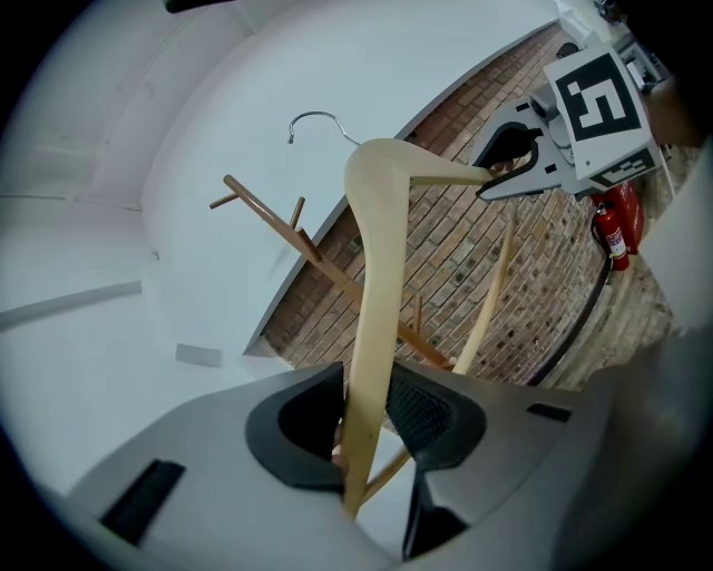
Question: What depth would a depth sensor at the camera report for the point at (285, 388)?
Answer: Roughly 2.6 in

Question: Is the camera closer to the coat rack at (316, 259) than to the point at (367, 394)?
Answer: No

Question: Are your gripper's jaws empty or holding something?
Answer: Your jaws are holding a light wooden clothes hanger.

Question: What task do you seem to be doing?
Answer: Handling a clothes hanger near a coat rack

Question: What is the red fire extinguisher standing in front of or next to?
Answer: A red box

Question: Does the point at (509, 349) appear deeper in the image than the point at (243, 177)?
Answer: Yes

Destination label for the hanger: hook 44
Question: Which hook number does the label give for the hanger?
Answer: Hook 44

